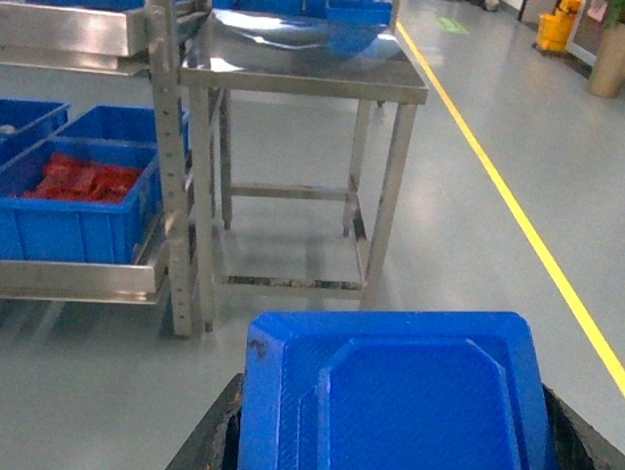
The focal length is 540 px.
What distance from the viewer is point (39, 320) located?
1582 mm

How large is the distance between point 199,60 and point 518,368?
125.1cm

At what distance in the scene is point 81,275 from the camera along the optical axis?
1.248 m

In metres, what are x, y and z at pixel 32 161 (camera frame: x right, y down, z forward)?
(-0.751, -0.197, 1.481)

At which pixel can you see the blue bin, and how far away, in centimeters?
(60, 227), 120.4 centimeters

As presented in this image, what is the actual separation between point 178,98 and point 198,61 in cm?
10.1

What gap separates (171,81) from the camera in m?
1.145

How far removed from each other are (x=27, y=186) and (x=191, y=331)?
580 millimetres

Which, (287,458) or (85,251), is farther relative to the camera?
(85,251)

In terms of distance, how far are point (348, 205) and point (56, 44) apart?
1.271 metres

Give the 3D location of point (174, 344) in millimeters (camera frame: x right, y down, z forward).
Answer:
(-397, 317, 1545)

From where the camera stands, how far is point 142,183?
131.9 cm

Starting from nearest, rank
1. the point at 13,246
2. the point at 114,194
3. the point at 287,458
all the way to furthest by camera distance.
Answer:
1. the point at 287,458
2. the point at 13,246
3. the point at 114,194

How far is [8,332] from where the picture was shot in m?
1.535

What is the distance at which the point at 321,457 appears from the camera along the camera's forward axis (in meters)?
0.069

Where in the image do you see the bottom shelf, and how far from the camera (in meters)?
(27, 280), 1.245 meters

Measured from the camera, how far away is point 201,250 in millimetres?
1433

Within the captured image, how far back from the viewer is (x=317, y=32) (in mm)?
1579

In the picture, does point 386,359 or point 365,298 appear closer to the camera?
point 386,359
